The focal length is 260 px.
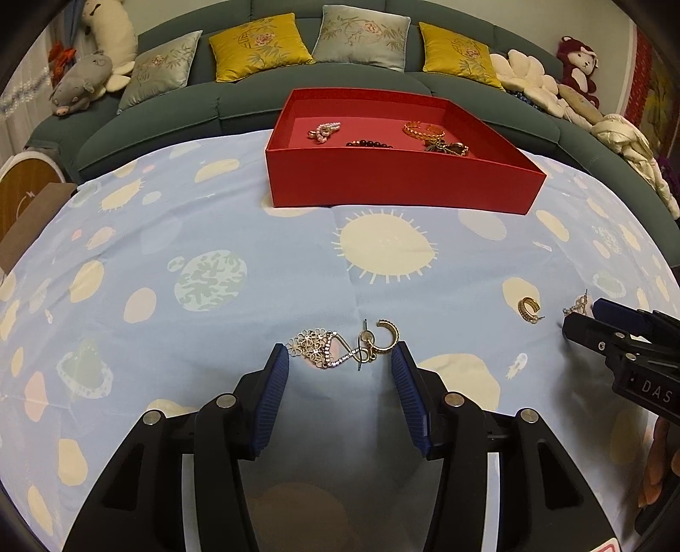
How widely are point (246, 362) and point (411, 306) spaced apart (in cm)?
9.3

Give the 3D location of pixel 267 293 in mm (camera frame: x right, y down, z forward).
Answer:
(-43, 4, 147)

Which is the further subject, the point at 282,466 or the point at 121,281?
the point at 121,281

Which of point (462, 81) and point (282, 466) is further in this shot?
point (462, 81)

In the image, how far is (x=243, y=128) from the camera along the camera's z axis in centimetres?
68.2

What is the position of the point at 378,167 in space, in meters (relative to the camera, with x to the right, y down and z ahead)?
(0.026, -0.082, 0.170)

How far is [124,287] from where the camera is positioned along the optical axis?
5.69 inches

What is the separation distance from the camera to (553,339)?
0.129 meters

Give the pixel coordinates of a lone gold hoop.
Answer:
(528, 309)

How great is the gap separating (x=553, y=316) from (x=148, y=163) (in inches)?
18.43

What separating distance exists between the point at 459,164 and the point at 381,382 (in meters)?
0.159

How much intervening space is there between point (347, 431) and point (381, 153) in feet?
0.539

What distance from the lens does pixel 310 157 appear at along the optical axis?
6.27 inches

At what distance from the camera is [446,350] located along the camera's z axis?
12.7 centimetres

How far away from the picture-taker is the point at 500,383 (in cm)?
11.4

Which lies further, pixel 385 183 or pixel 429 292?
pixel 385 183

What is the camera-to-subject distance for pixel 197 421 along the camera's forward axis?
6.3 centimetres

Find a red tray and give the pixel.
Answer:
(400, 187)

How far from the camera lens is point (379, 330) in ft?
0.440
